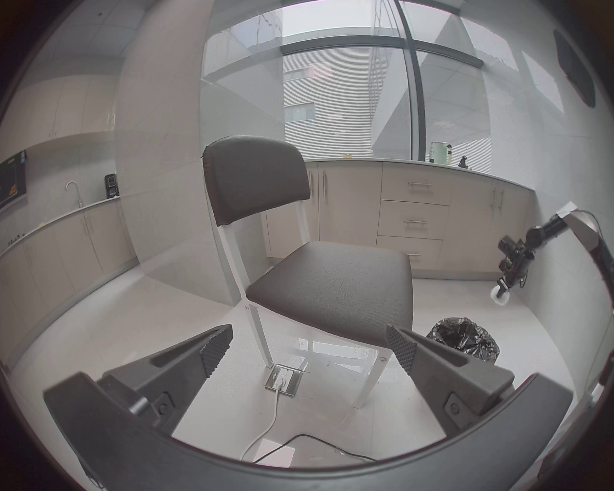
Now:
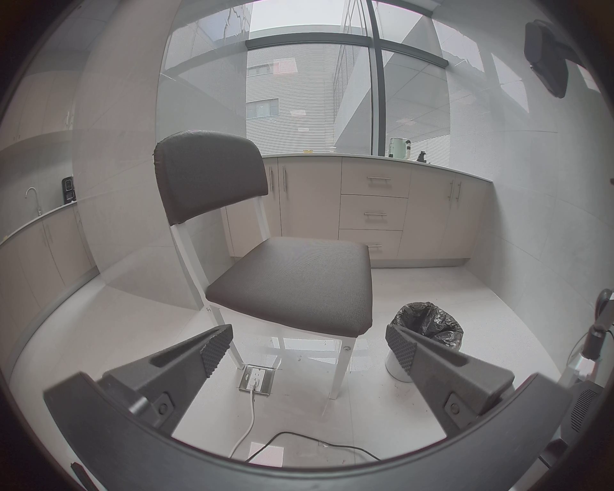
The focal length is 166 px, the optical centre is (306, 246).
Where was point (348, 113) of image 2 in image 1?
[386, 116]
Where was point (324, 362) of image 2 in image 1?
[351, 369]
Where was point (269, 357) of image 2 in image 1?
[297, 359]
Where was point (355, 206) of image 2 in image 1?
[394, 212]
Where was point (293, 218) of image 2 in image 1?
[331, 222]
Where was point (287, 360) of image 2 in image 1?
[315, 363]
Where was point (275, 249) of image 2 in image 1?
[316, 253]
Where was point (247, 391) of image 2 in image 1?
[273, 390]
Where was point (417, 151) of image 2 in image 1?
[458, 156]
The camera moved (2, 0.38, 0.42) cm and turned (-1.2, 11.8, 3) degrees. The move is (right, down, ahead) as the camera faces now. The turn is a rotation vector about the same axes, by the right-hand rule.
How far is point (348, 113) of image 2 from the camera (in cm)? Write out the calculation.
Match in image 1: (386, 116)
Lens distortion: too large to triangulate
Depth by eye ≈ 112.2 cm
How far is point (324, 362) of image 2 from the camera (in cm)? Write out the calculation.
Match in image 1: (351, 369)
Lens distortion: too large to triangulate
Depth by eye ≈ 58.5 cm
